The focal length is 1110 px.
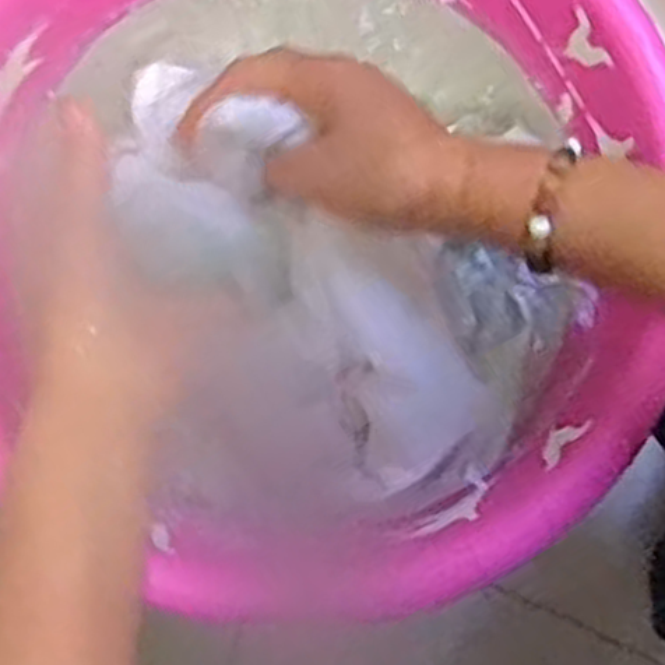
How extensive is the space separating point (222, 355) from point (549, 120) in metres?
0.21

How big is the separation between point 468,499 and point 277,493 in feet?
0.29

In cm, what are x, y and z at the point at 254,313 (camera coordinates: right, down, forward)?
(-3.6, -0.9, 51.0)

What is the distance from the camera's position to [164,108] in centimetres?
53.0

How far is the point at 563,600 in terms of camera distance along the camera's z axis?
0.83 metres

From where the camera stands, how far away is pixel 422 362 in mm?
486

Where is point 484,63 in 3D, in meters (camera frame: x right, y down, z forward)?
(0.077, -0.137, 0.560)

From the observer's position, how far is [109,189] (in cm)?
50.8

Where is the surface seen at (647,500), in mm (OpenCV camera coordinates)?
(230, 122, 834)

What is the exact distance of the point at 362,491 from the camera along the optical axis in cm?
51.8

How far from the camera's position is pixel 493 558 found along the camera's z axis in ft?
1.54

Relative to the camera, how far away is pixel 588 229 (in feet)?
1.34

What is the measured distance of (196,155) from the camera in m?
0.51

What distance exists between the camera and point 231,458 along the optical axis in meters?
0.52
